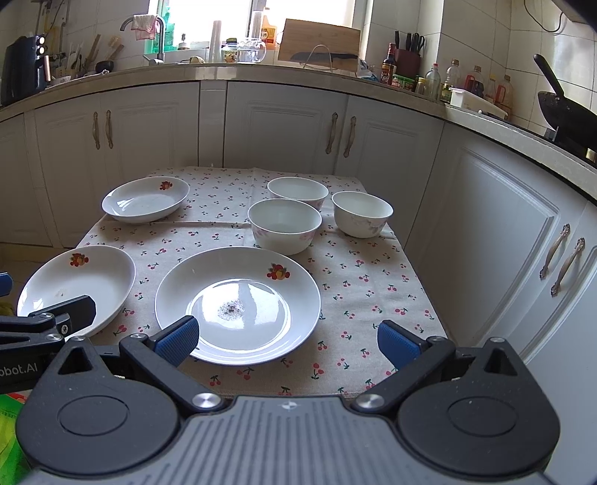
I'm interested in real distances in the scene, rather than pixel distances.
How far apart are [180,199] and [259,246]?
0.713 ft

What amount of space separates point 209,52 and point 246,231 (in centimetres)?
109.7

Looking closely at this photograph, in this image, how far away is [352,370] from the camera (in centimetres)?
26.3

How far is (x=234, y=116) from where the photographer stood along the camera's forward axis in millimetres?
793

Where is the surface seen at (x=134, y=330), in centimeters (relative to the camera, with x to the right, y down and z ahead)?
(-17.6, 8.4, 27.2)

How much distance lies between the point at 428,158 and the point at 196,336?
1.035 m

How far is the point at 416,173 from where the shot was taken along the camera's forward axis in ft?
3.061

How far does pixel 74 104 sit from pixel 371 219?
1.065 meters

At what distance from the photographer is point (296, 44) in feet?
3.190

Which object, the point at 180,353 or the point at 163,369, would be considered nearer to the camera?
the point at 163,369

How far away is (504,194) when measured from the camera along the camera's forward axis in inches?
22.18

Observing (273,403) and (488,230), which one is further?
(488,230)

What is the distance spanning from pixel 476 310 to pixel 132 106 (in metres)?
1.264

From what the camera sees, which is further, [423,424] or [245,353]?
[245,353]

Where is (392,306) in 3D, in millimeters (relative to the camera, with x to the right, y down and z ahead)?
(136, 66, 344)

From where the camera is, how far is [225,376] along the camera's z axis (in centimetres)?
24.3

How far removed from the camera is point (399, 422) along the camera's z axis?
4.8cm

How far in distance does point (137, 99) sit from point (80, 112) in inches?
10.15

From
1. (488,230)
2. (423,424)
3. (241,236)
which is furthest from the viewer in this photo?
(488,230)

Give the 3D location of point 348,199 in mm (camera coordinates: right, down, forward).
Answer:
(112, -107, 510)

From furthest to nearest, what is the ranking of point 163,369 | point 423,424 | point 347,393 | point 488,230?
1. point 488,230
2. point 347,393
3. point 163,369
4. point 423,424

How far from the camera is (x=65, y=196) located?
2.872ft

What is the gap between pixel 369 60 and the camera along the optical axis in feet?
3.432
